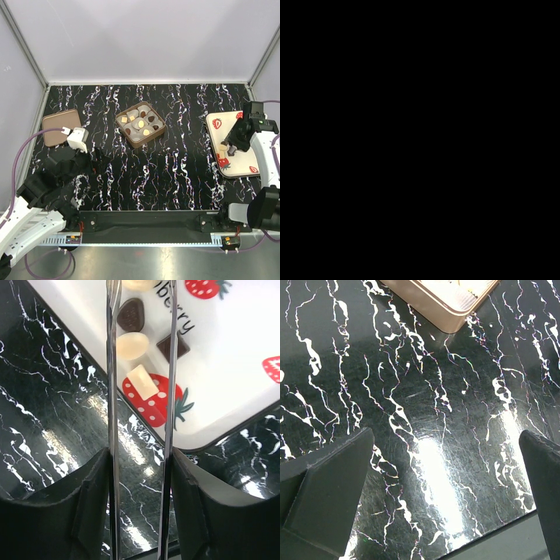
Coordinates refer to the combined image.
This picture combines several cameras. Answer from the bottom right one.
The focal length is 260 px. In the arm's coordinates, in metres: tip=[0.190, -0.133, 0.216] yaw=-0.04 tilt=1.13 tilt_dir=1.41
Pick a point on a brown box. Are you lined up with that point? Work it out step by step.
Brown box: pixel (423, 294)
Spot straight below the gripper: (408, 454)
Offset right in the picture ≈ 0.004 m
Offset up in the picture ≈ 0.211 m
Picture right, in the arm's axes = (cos(yaw), sin(yaw)) = (cos(-0.04), sin(-0.04)) = (0.999, -0.040)
Picture up, in the arm's axes = (-sin(yaw), cos(yaw)) = (0.040, 0.999)
Move = offset right × picture right + offset up × picture up = 0.004 × (0.999, -0.040) + 0.211 × (0.040, 0.999) = (0.012, 0.211) m
Goal = tip + move = (0.190, -0.133) + (0.012, 0.211) = (0.202, 0.078) m
Distance to move = √(0.012² + 0.211²) = 0.211 m
Lined up (within 0.02 m)? 0.211 ≥ 0.02, so no
